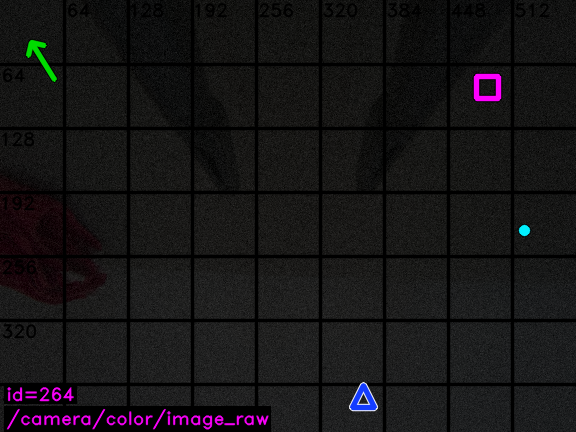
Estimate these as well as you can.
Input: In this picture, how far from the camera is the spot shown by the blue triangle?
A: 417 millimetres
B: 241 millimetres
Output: A
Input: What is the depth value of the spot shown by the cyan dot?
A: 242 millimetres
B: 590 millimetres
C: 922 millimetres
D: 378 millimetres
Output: A
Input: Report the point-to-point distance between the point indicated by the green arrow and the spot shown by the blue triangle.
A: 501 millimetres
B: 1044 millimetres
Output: A
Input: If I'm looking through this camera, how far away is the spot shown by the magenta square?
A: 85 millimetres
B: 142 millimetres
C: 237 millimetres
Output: B
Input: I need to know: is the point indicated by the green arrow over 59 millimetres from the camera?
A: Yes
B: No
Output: A
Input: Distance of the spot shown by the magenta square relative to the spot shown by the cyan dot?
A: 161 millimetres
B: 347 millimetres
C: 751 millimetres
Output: A
